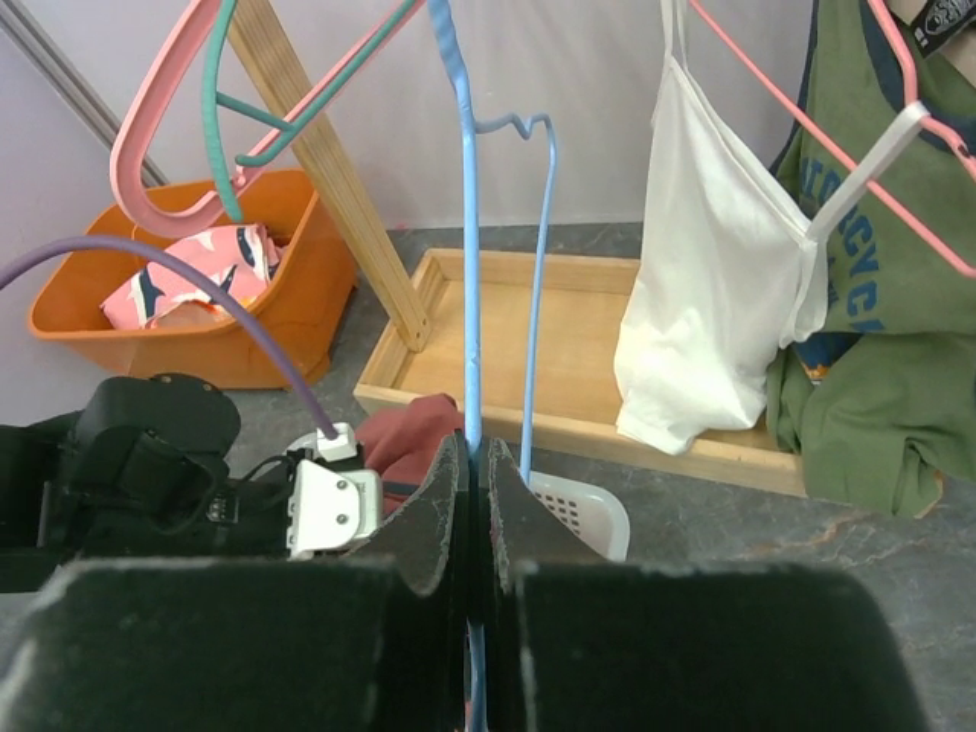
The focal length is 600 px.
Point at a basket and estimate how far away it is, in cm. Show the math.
Position in the image: (590, 511)
Endpoints: (548, 474), (627, 544)
Size in pixels = sqrt((627 - 548)**2 + (544 - 474)**2) = 106 px
Actual size ~ 8.6 cm
Depth = focal length * actual size / size in pixels = 600 * 8.6 / 106 = 48.7 cm
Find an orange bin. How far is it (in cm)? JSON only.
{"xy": [299, 308], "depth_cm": 70.9}
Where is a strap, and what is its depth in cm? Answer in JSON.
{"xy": [906, 125], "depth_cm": 24.9}
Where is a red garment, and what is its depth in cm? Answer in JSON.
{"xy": [401, 441], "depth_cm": 50.9}
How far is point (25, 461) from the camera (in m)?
0.298
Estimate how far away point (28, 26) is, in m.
0.784
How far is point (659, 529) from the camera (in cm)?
56.4
